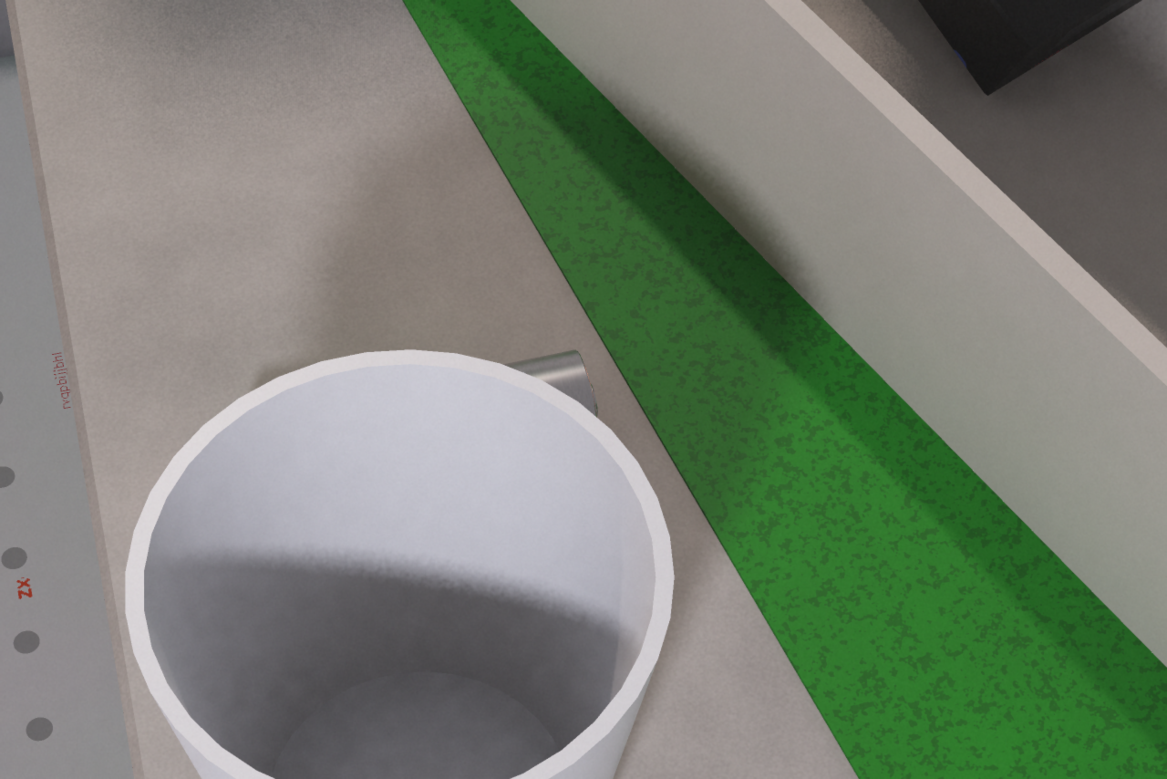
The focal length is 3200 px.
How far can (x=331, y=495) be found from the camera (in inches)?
22.23

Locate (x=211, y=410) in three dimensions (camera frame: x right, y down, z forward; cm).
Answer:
(-7.5, 0.4, 64.4)

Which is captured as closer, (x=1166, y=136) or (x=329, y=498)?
(x=329, y=498)

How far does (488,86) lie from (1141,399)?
185 mm

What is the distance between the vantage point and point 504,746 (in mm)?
596

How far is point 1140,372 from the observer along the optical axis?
0.561m

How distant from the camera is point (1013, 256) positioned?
1.892 feet

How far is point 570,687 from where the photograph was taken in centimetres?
58.2

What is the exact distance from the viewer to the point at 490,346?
65.3 cm

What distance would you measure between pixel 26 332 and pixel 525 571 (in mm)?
1270

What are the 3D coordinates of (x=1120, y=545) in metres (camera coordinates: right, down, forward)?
(0.101, 0.029, 0.600)

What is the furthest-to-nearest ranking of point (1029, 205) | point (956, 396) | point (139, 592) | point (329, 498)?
point (1029, 205) → point (956, 396) → point (329, 498) → point (139, 592)

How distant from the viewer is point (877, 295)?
2.066 feet

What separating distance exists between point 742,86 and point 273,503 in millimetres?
138

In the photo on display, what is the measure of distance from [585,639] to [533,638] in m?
0.019

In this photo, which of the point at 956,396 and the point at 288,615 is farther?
the point at 956,396

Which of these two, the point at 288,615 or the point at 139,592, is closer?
the point at 139,592

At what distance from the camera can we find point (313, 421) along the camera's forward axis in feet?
1.804

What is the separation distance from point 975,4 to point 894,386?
3.36 inches

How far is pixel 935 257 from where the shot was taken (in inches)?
23.68

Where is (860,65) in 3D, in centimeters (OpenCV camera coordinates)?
(5.1, -6.0, 59.6)

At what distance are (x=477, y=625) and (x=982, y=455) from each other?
0.109m

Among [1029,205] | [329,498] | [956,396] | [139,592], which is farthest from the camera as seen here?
[1029,205]
